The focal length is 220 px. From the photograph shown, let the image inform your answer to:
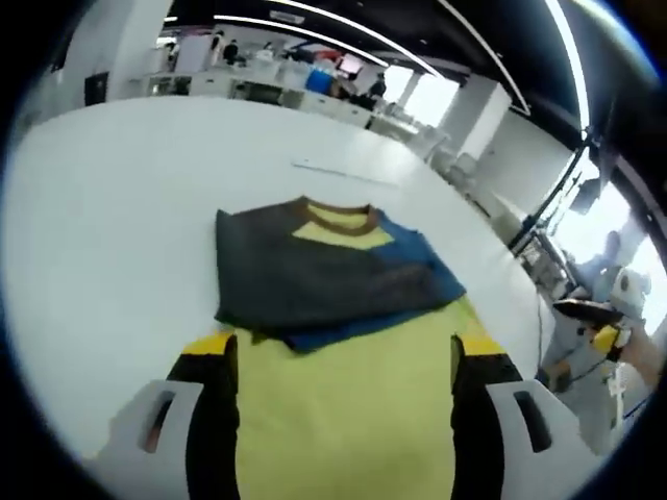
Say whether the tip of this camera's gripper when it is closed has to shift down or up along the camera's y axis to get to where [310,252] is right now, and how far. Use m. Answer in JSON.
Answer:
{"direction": "up", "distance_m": 0.040}

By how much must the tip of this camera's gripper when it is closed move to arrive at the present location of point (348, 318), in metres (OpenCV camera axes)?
(0.009, 0.022, 0.081)

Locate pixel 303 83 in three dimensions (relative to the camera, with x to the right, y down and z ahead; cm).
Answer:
(-40.9, -169.8, 187.4)

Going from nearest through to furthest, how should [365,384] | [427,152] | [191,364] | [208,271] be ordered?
[191,364] < [365,384] < [208,271] < [427,152]

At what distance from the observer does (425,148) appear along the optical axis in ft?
7.381

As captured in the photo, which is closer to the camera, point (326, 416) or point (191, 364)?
point (191, 364)

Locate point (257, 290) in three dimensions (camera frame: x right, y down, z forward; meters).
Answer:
(-0.077, 0.042, 0.188)

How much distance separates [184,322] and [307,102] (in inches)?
91.40

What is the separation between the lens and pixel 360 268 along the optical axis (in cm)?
27.5

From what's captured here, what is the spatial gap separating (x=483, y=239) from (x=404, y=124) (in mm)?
3231

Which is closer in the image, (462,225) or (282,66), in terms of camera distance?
(462,225)

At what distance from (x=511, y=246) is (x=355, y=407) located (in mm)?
1013

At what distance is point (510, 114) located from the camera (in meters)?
3.278

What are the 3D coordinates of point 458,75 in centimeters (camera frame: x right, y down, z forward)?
(297.1, -432.0, 384.2)

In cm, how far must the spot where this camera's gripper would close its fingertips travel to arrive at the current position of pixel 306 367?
7.3

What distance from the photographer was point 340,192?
1.355 ft

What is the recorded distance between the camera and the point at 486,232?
65.3 cm

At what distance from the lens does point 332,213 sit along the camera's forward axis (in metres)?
0.340

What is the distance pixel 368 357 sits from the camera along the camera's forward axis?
0.192 metres

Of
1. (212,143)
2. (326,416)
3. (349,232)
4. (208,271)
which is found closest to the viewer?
(326,416)

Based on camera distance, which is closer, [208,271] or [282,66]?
[208,271]

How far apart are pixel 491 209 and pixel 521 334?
15.986ft

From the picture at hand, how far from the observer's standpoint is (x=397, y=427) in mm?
144

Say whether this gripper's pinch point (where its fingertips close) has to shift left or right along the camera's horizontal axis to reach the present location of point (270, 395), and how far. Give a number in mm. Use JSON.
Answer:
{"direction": "left", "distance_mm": 53}

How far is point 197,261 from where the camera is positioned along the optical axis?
0.192m

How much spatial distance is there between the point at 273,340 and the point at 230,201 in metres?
0.201

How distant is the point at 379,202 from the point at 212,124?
19.05 inches
